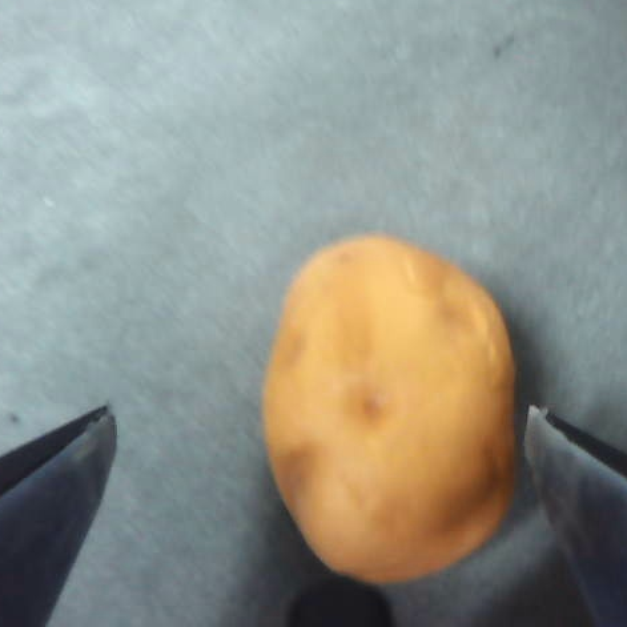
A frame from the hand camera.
**Question:** Edge to edge, how wide is the potato? I need it in inches.
**Answer:** 2.3

